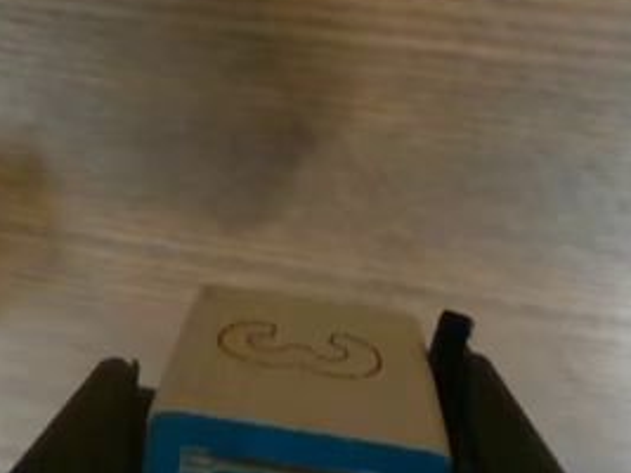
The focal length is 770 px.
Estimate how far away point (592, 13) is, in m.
0.109
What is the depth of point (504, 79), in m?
0.115
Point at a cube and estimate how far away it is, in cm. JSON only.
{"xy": [294, 436], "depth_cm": 7.1}
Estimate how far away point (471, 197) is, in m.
0.124
